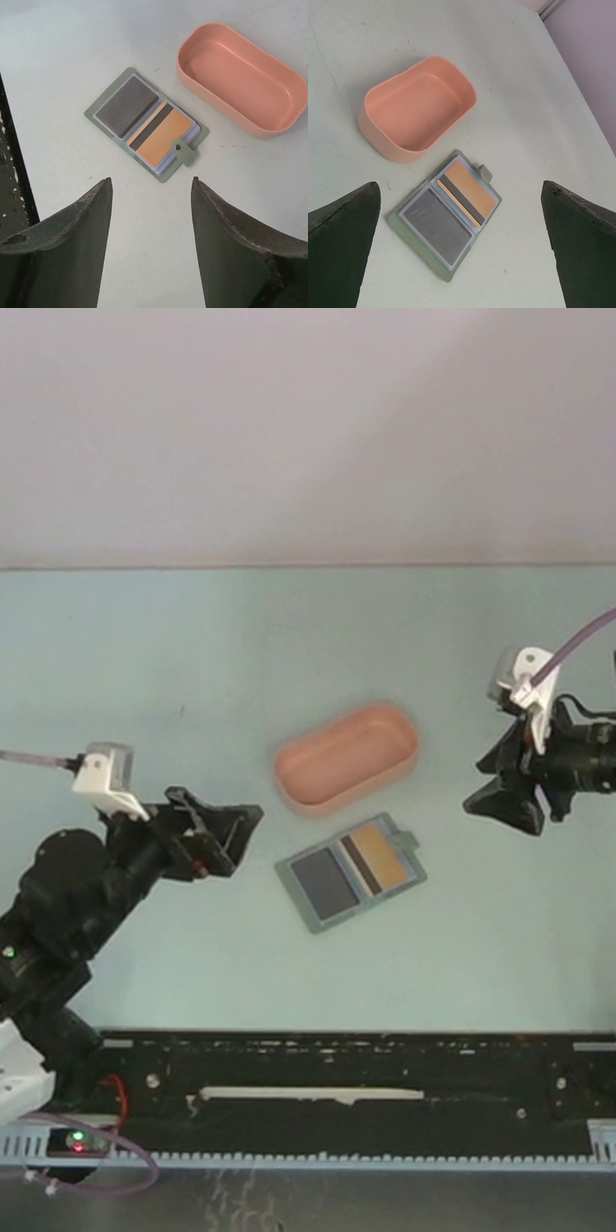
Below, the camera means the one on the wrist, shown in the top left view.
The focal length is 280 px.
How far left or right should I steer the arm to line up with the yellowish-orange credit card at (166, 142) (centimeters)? From here, 2.0 cm to the right.
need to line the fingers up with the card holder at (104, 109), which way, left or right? Easy: left.
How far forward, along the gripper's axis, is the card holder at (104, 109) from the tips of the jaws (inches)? Roughly 9.1 in.
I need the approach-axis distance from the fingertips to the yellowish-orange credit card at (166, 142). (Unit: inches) Roughly 7.1 in.
